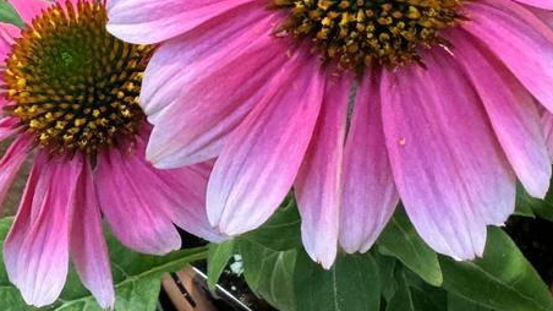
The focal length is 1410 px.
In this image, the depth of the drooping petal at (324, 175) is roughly 30 cm.
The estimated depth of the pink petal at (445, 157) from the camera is 30 cm.
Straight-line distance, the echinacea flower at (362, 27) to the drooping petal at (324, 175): 3 cm.
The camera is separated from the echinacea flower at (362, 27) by 31 cm.
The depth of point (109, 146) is 37 cm.
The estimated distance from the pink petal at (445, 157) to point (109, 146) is 11 cm.
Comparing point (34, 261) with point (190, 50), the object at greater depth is point (34, 261).
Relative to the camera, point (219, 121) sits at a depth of 30 cm.
